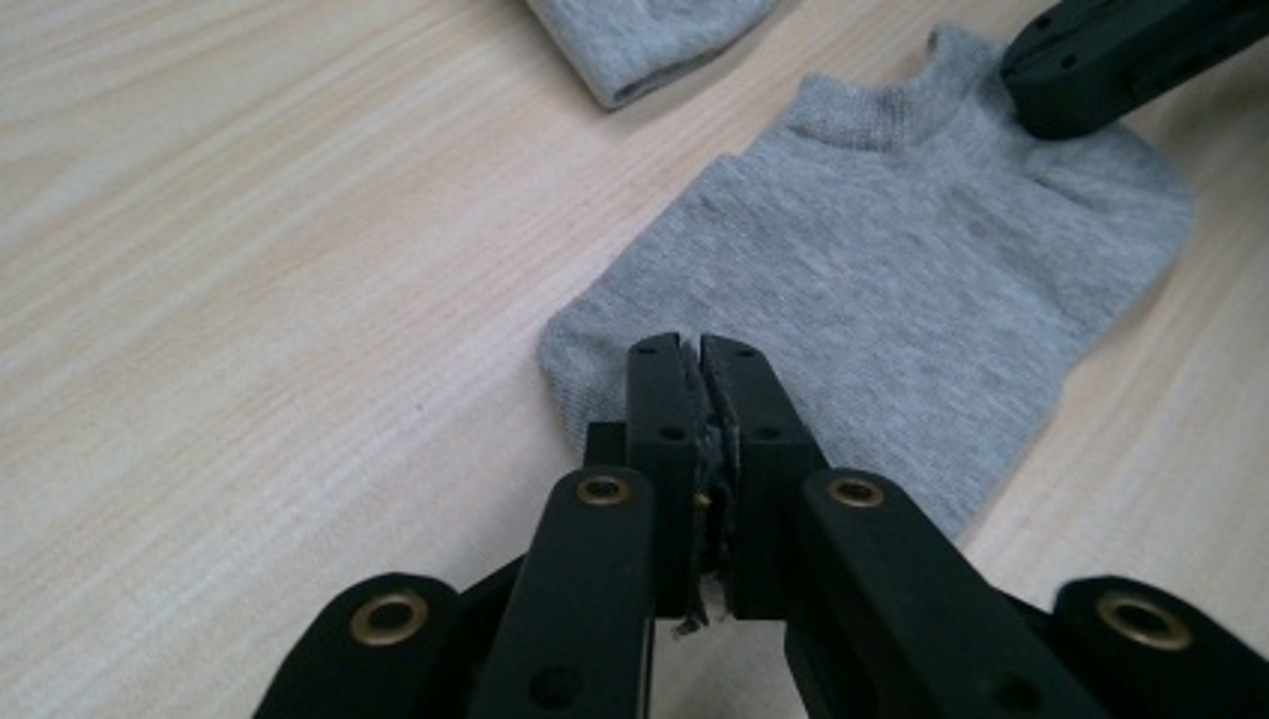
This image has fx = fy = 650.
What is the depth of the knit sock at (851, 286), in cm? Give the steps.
True size ≈ 8.3 cm
Edges: (703, 173), (1036, 428)
Size in the image = √((1036 − 703)² + (428 − 173)²) = 419 px
Distance = focal length × true size / size in the image = 650 × 8.3 / 419 = 12.9 cm
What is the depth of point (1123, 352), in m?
0.129
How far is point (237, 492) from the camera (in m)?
0.107
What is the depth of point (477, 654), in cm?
6.2
